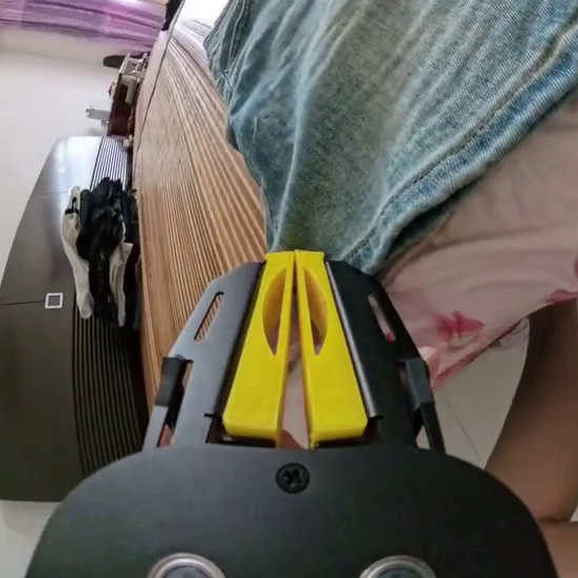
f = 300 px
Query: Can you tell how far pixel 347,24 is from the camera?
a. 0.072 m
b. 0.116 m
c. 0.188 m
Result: c
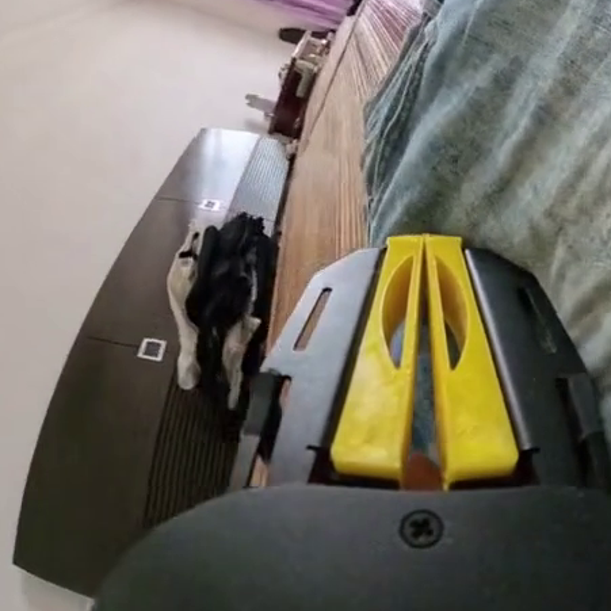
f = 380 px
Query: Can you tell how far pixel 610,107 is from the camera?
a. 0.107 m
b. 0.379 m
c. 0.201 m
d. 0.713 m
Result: a
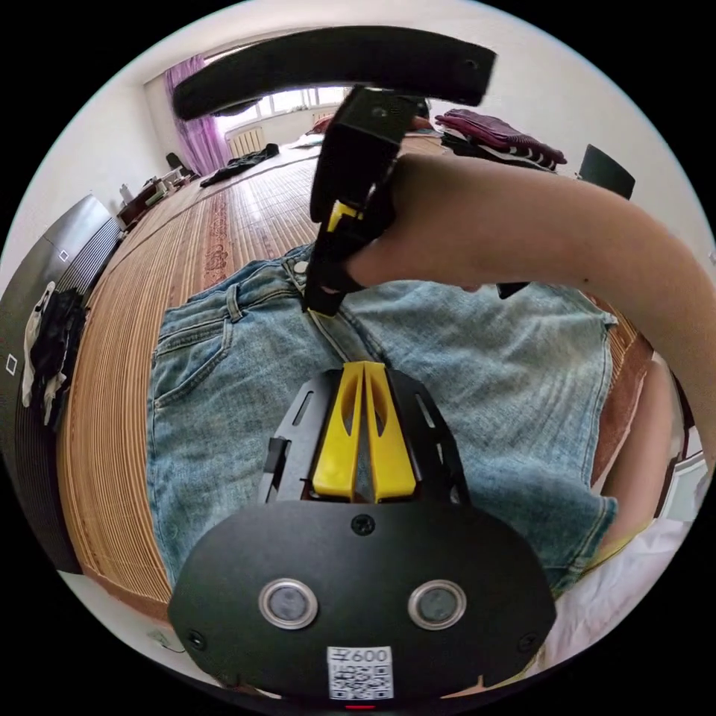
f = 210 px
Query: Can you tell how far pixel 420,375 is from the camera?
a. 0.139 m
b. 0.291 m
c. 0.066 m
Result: b
